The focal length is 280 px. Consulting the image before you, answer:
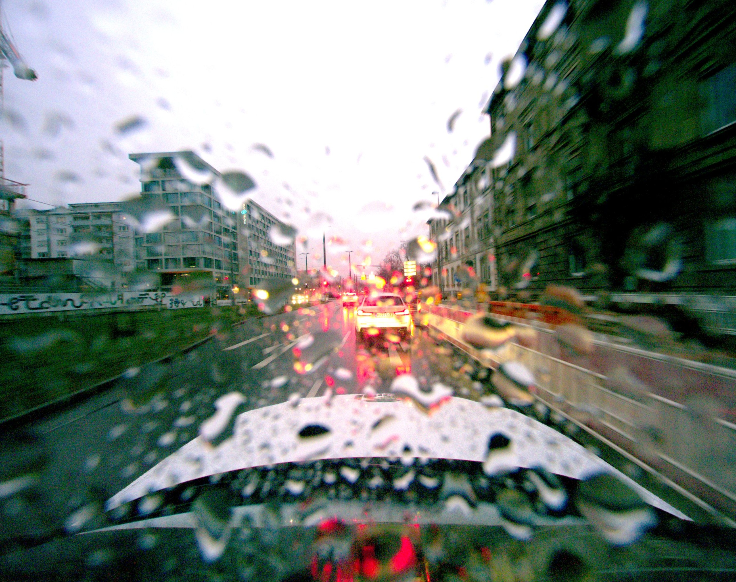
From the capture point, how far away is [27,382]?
15.4 ft

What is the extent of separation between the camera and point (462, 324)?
246 inches

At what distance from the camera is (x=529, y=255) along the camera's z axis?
17.0 meters

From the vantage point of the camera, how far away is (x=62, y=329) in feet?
53.2

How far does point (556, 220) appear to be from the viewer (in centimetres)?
1410

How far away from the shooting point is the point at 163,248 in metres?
65.6

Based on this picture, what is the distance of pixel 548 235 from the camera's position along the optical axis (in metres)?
14.6

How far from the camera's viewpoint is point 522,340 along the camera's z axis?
384 centimetres

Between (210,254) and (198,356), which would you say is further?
(210,254)

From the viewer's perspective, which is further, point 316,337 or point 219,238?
point 219,238

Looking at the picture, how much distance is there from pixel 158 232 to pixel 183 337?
7349 cm

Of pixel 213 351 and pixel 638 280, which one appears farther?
pixel 638 280

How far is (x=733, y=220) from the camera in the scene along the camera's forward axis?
24.8 feet

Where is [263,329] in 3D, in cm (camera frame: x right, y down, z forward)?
(-455, 163, 1143)

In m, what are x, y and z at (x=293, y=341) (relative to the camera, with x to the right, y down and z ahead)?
(-2.49, 1.59, 8.62)

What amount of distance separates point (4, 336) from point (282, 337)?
54.0 feet

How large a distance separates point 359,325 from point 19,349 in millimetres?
11775

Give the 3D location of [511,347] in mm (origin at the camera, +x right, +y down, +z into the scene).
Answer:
(2082, 869, 4135)

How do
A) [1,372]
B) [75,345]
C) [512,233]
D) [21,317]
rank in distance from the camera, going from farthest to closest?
1. [21,317]
2. [512,233]
3. [75,345]
4. [1,372]

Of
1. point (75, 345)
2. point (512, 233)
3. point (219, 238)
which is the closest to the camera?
point (75, 345)

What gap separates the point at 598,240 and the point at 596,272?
1289 millimetres

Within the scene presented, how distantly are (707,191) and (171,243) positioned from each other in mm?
82051

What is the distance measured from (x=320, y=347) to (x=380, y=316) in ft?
6.28
